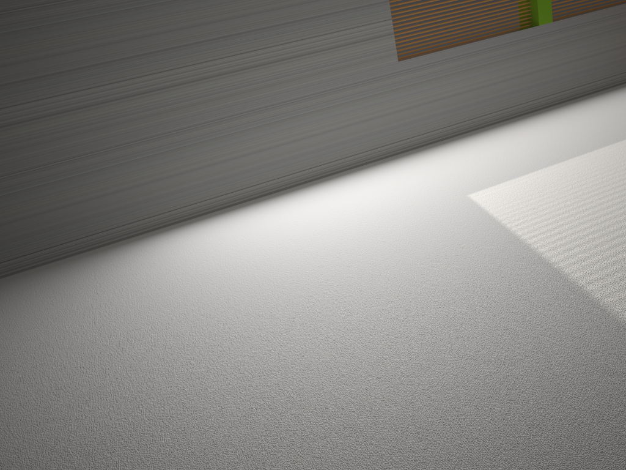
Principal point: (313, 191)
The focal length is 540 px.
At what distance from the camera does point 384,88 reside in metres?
3.88

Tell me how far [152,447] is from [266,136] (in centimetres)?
233

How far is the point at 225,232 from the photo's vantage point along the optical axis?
3226 millimetres

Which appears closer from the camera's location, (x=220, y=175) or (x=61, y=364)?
(x=61, y=364)

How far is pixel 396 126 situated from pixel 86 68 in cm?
212

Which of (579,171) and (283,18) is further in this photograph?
(283,18)

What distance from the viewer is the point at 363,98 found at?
3.84m

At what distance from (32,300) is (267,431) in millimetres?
1859

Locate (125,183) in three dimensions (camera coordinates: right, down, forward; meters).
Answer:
(-1.18, -0.05, 3.39)

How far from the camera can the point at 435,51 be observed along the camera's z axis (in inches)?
166

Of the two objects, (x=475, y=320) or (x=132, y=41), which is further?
(x=132, y=41)

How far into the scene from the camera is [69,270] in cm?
317

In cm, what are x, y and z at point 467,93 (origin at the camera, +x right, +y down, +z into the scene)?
(119, -75, 414)

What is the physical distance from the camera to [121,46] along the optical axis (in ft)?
10.5

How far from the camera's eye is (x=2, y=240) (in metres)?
3.22

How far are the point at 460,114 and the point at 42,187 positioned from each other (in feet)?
9.70

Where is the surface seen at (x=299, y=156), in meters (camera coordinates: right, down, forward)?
(-0.09, -0.25, 3.77)

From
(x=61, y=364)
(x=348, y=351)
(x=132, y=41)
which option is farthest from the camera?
(x=132, y=41)

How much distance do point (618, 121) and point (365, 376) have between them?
2966mm

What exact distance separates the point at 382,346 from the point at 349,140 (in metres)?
2.20

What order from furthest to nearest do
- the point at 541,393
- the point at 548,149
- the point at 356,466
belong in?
the point at 548,149
the point at 541,393
the point at 356,466

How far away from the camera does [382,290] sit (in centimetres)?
222

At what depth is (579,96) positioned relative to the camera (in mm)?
4543
